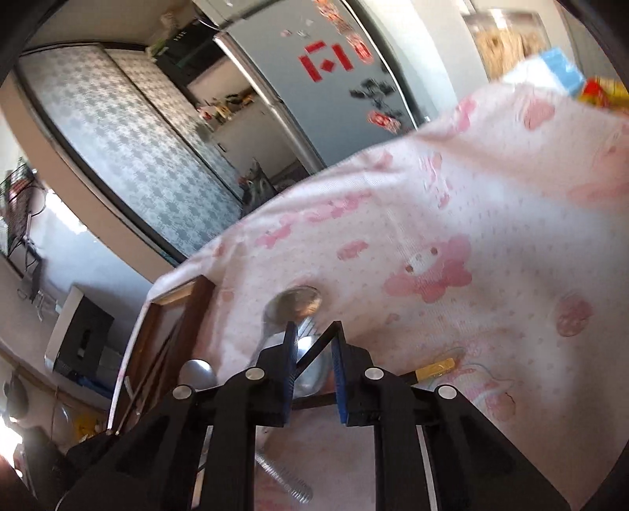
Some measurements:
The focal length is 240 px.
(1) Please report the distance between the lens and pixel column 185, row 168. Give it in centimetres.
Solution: approximately 126.4cm
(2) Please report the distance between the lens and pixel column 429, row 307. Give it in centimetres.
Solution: approximately 14.0cm
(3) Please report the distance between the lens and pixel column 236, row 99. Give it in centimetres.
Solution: approximately 166.2cm
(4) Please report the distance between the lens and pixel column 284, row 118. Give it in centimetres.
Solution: approximately 64.4cm
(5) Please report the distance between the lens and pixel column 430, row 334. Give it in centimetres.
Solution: approximately 12.9cm
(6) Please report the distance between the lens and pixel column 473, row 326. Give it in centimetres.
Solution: approximately 11.5cm
